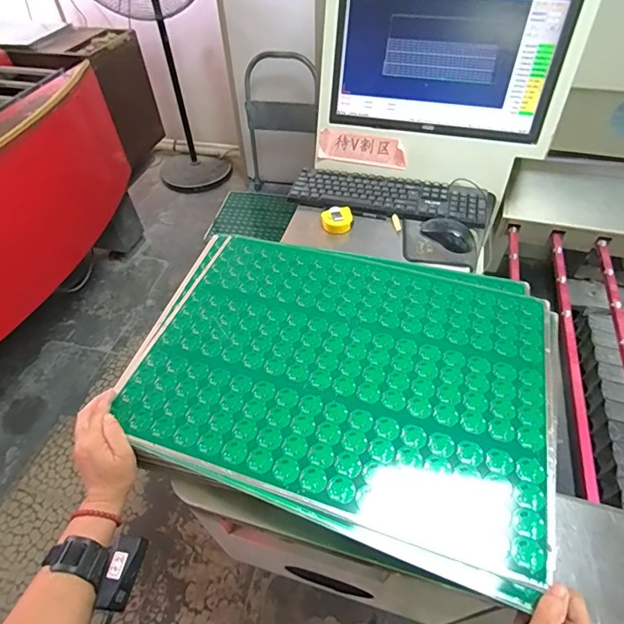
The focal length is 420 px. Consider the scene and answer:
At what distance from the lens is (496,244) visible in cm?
103.4

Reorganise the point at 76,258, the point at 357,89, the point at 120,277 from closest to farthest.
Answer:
the point at 357,89 → the point at 76,258 → the point at 120,277

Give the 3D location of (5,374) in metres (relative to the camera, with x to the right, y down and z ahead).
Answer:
(-1.272, 0.261, 1.709)

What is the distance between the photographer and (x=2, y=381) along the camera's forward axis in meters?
1.672

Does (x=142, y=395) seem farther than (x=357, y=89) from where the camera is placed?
No

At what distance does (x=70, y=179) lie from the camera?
1364 millimetres

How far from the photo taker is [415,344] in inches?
23.77

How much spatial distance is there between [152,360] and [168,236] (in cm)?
173.7

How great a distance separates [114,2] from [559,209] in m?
2.095

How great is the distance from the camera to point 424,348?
0.599 metres

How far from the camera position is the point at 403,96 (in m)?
0.896

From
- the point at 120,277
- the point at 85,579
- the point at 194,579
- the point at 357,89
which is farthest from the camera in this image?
the point at 120,277

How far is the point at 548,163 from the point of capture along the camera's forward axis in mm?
1019

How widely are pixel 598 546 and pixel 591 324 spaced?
67.0 centimetres

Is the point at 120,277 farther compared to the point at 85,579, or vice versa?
the point at 120,277

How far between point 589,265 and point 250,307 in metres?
0.964

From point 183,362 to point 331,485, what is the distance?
0.267m

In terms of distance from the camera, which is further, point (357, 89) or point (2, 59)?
point (2, 59)

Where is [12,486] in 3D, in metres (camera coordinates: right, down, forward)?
(-1.012, 0.590, 1.391)

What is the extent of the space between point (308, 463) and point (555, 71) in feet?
2.791

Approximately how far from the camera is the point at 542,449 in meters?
0.501

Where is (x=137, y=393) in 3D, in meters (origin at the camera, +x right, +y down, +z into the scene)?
(-0.236, 0.110, 0.559)

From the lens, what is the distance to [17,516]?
52.81 inches
